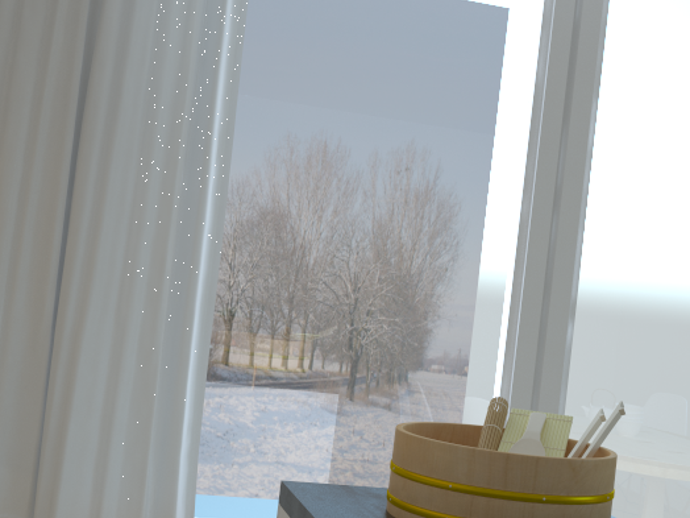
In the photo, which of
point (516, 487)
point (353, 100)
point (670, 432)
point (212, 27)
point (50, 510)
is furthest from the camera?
point (670, 432)

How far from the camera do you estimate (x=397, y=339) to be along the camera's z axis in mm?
3341

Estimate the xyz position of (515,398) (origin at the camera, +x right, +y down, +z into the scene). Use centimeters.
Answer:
(50, 41, 338)

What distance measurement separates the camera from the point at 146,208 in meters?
3.00

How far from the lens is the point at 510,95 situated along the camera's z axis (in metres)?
3.42

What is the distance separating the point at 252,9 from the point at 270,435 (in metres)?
1.18

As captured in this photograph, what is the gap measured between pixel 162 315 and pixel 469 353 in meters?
0.92

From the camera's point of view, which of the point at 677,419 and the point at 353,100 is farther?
the point at 677,419

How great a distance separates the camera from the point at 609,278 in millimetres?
3483

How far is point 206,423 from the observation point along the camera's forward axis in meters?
3.22

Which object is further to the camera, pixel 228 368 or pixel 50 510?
pixel 228 368

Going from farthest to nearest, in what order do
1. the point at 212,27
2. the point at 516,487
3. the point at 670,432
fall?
1. the point at 670,432
2. the point at 212,27
3. the point at 516,487

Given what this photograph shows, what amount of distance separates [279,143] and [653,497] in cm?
155

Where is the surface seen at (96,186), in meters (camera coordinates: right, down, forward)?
(-0.63, -0.18, 2.98)

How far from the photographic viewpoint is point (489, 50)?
340 centimetres

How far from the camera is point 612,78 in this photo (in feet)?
11.4

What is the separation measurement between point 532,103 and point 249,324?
1.05 meters

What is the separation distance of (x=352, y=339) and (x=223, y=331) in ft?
1.19

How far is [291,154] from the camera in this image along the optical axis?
10.7ft

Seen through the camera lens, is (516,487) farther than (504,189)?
No

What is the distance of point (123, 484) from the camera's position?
9.76 feet

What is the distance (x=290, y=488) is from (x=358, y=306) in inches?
50.7

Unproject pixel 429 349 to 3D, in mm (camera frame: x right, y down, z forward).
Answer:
(246, 262, 3362)
